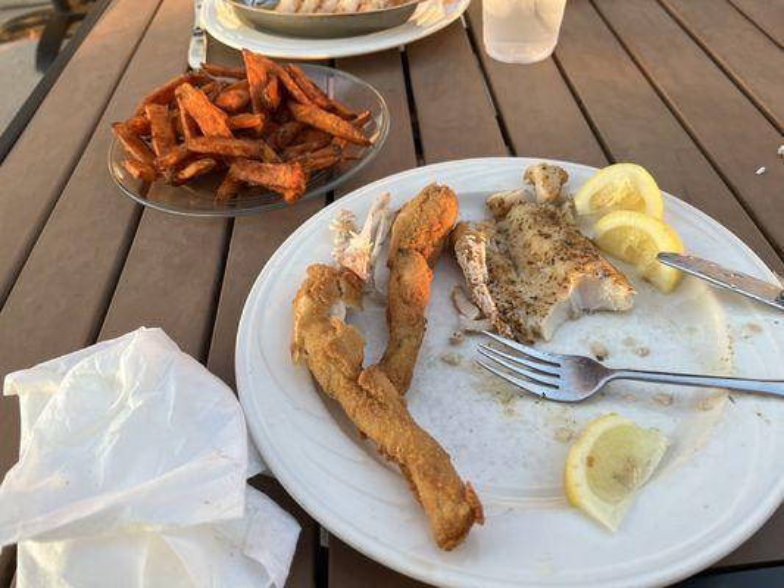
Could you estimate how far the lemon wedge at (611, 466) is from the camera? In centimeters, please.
approx. 40.2 cm
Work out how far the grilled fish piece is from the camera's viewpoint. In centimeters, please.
approx. 49.8 cm
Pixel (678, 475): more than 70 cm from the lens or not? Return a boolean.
false
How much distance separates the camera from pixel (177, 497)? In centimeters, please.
approx. 37.8 cm
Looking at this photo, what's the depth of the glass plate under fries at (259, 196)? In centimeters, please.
approx. 55.2 cm
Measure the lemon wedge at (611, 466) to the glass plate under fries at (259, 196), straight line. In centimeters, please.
approx. 26.9 cm
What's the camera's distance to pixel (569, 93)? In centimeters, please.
approx. 66.2 cm
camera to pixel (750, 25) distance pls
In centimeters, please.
approx. 74.0 cm
